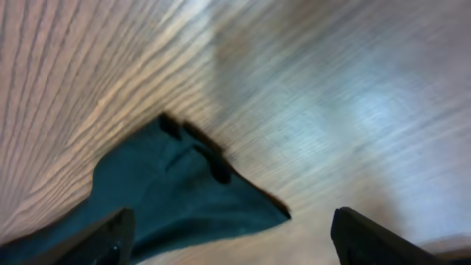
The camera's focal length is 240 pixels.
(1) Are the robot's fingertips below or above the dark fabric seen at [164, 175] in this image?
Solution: below
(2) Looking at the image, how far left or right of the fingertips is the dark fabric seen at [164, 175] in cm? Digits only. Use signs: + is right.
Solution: -6.8
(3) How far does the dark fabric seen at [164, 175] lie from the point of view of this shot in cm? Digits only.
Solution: 23.2
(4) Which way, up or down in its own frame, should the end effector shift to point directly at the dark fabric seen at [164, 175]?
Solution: down
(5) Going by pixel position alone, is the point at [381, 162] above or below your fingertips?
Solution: above
